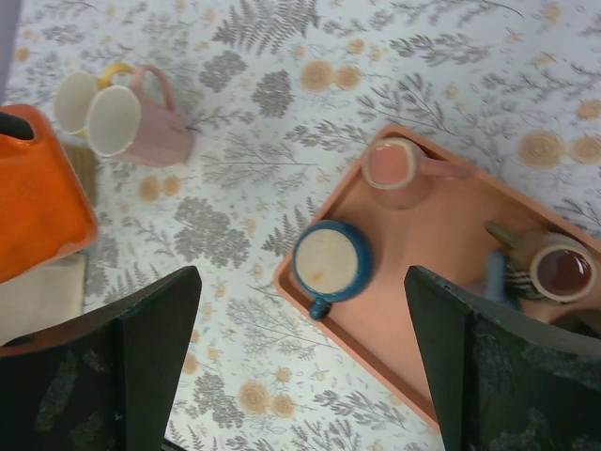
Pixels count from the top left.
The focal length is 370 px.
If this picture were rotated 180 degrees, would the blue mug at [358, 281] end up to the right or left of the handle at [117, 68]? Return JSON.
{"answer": "left"}

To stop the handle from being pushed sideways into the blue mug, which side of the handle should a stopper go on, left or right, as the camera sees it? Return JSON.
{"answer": "right"}

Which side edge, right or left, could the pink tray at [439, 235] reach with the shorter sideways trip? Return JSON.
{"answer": "right"}

